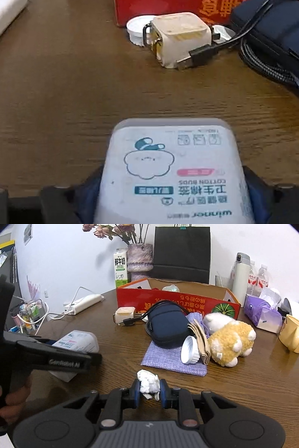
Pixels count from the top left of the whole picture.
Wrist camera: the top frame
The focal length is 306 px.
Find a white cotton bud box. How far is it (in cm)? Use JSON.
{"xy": [174, 171], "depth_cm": 11.5}
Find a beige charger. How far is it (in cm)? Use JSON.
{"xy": [178, 40], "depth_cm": 24.0}
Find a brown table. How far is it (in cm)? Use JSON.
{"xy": [35, 110], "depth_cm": 21.3}
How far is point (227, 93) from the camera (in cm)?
23.0
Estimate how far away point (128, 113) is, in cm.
21.2
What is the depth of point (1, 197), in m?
0.085
